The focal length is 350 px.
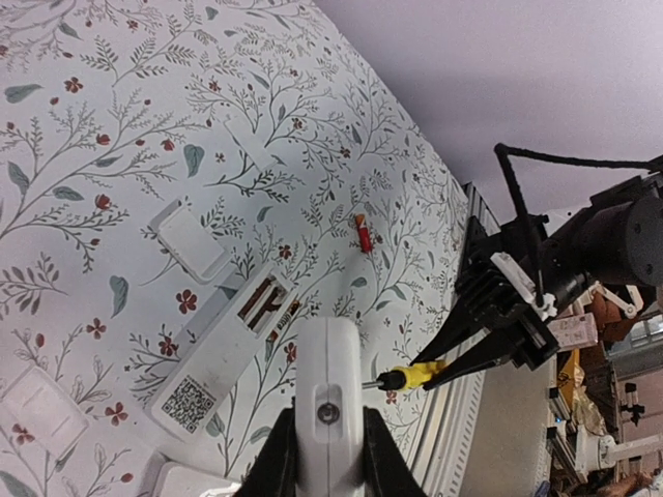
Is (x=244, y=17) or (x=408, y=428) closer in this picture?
(x=408, y=428)

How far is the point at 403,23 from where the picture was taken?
1.810 feet

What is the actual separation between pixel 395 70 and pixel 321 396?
664mm

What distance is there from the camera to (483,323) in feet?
0.570

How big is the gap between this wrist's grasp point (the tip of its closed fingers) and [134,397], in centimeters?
15.9

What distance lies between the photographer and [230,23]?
1.213ft

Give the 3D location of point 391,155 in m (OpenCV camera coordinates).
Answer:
(0.094, -0.131, 0.512)

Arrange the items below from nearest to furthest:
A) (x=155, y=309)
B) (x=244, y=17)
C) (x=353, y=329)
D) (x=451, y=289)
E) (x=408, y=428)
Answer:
(x=353, y=329)
(x=155, y=309)
(x=408, y=428)
(x=244, y=17)
(x=451, y=289)

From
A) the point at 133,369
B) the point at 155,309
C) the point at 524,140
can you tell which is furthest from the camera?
the point at 524,140

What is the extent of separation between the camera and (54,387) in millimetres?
152

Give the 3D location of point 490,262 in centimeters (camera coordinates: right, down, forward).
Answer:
(9.0, 1.0, 18.2)

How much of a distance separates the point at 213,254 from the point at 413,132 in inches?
18.69

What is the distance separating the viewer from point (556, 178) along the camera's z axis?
2.168 ft

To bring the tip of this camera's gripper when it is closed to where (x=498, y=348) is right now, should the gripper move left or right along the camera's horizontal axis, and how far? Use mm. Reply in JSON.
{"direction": "right", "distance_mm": 122}

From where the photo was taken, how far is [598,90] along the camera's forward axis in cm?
49.5

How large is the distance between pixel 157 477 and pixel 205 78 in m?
0.347

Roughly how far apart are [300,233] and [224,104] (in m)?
0.150

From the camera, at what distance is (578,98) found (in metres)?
0.524

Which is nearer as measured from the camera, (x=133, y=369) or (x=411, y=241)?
(x=133, y=369)

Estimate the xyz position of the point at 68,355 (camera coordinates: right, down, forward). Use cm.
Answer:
(-15.6, 6.7, 16.6)

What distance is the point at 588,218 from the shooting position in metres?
0.233

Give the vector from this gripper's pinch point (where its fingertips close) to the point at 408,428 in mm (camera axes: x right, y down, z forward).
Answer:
(86, 147, 246)

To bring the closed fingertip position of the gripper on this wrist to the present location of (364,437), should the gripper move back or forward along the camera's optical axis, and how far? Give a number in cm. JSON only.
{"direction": "back", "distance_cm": 2.0}

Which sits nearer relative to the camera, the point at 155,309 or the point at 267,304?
the point at 155,309

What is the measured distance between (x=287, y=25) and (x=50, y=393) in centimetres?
52.4

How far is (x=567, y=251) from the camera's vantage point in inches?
9.02

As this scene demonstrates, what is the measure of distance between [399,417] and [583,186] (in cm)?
66.7
